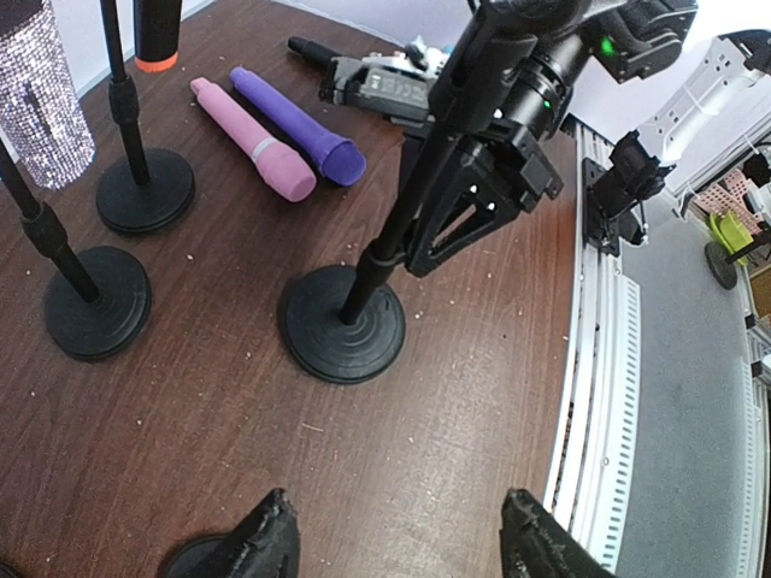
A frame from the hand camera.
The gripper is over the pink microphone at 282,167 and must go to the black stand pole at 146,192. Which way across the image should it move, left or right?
left
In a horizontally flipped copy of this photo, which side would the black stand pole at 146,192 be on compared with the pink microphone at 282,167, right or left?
right
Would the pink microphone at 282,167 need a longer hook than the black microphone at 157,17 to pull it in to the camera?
yes
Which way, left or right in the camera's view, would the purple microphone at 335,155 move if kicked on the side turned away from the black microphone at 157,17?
left
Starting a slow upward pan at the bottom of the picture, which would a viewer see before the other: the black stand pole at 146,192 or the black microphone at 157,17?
the black stand pole
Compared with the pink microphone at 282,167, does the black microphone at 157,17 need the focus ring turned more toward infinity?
no
